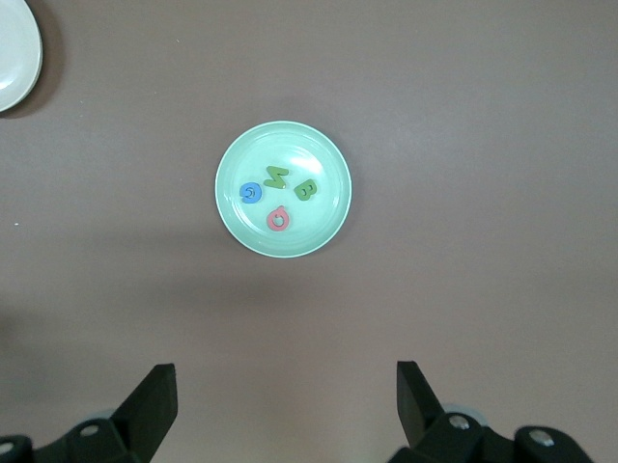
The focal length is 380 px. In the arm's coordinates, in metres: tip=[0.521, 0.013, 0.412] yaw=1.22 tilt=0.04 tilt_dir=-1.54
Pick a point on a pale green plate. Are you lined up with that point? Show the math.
Pale green plate: at (284, 182)
Going straight down, the gripper lands at: (312, 237)
Gap right in the picture ≈ -0.042 m
Gap up in the picture ≈ 0.082 m
Picture right, in the arm's axes = (cos(yaw), sin(yaw)) = (cos(1.22), sin(1.22)) = (0.344, 0.939)
Picture up, in the arm's axes = (-sin(yaw), cos(yaw)) = (-0.939, 0.344)
Move = gap right × picture right + gap up × picture up = -0.042 × (0.344, 0.939) + 0.082 × (-0.939, 0.344) = (-0.091, -0.011) m
Goal = tip + move = (0.521, 0.013) + (-0.091, -0.011) = (0.430, 0.002) m
Distance to move = √((-0.091)² + (-0.011)²) = 0.092 m
Lined up (within 0.02 m)? 0.092 ≥ 0.02, so no
